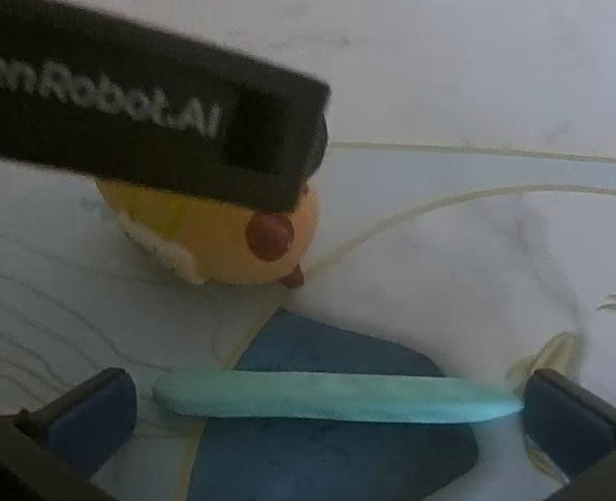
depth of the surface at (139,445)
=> 0.15 m
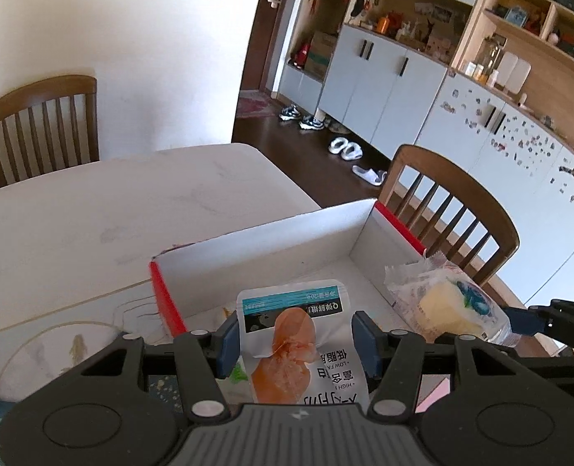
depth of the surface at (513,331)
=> 0.17 m
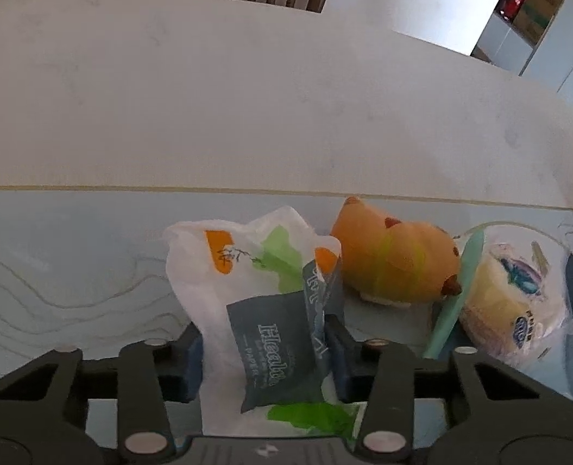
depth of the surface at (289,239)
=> 0.16 m
